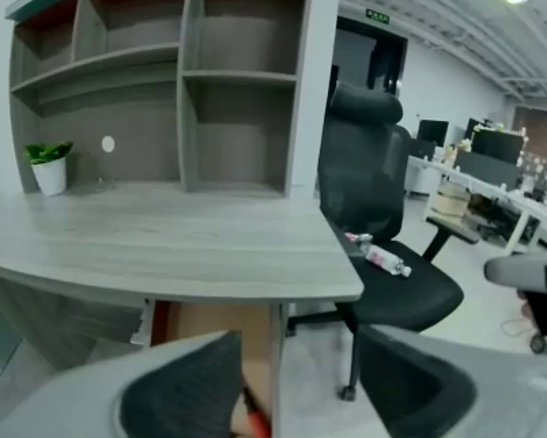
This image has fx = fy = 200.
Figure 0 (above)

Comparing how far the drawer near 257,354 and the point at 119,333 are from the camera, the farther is the point at 119,333.
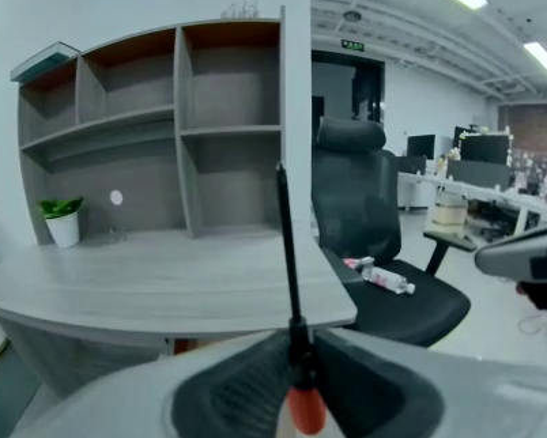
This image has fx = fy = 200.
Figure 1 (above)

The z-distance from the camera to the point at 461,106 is 273.5 centimeters.
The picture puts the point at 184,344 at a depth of 32.6 centimeters.
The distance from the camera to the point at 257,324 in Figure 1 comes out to 24.5 centimeters.
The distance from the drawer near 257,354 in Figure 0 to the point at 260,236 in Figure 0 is 19.4 centimeters.
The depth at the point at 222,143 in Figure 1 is 58.6 centimeters.
